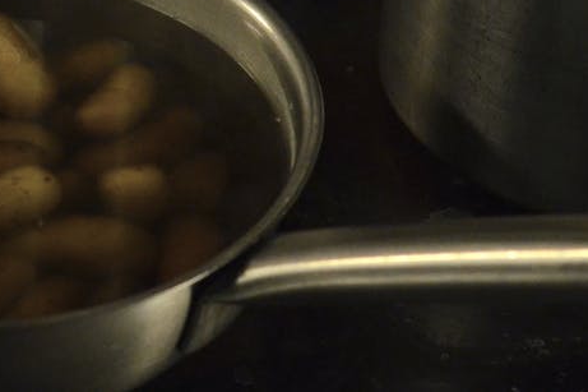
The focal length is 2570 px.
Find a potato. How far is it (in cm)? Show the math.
Position in the image: (88, 245)
Endpoints: (10, 240), (156, 252)
Apparent size = √((156 − 10)² + (252 − 240)²) = 146 px
Actual size ≈ 5.8 cm
Depth = focal length × actual size ÷ apparent size = 2570 × 5.8 ÷ 146 = 102.1 cm
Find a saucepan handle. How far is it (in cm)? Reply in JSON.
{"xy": [489, 256], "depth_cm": 94.4}
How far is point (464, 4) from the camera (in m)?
1.076
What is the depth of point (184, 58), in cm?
110.3
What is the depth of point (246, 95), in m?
1.077
